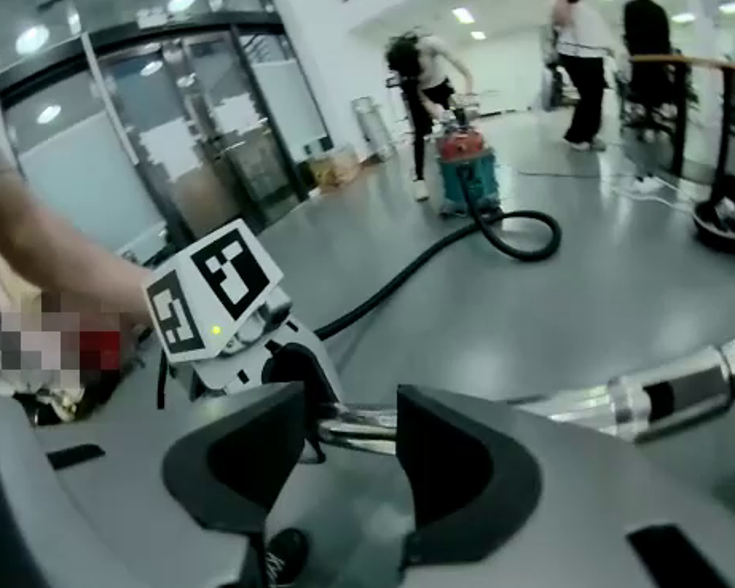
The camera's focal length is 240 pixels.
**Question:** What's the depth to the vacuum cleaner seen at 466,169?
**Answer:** 1.08 m.

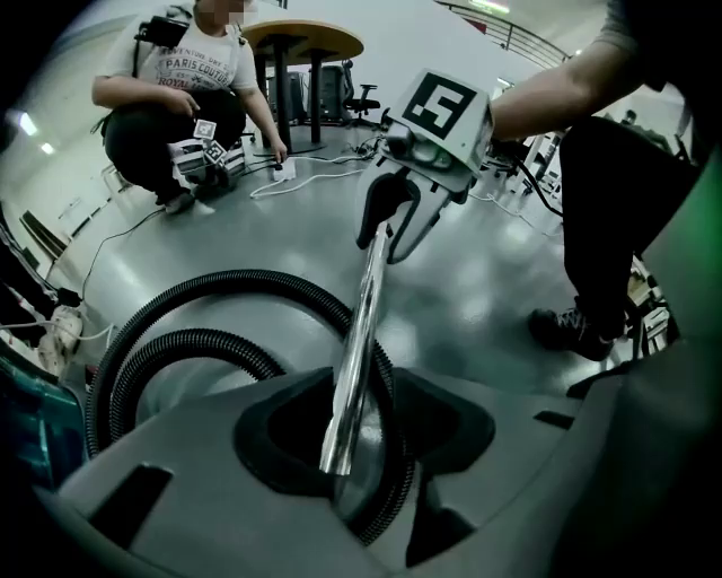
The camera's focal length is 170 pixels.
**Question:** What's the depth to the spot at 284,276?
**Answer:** 0.29 m.

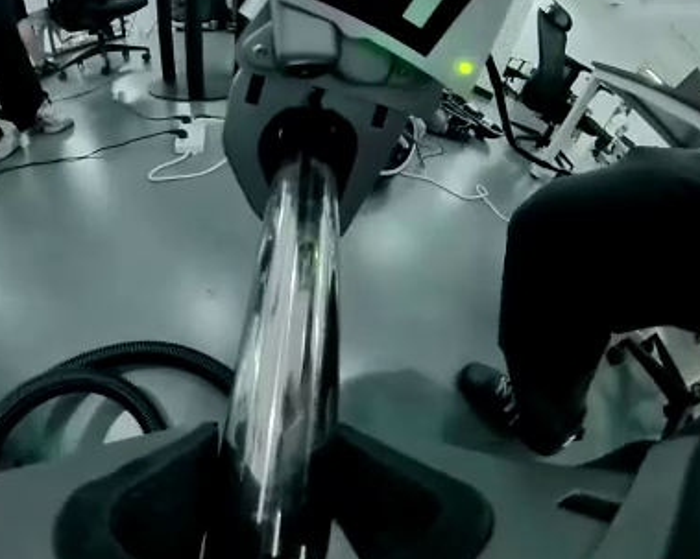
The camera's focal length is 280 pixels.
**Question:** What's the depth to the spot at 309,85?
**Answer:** 0.13 m.

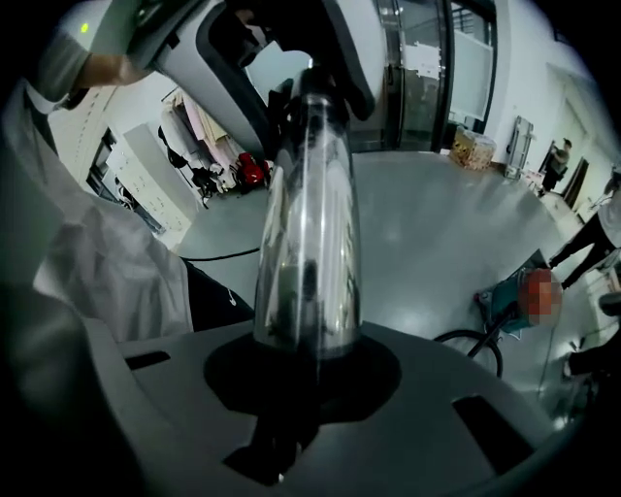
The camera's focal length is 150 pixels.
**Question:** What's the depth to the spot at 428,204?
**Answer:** 1.13 m.

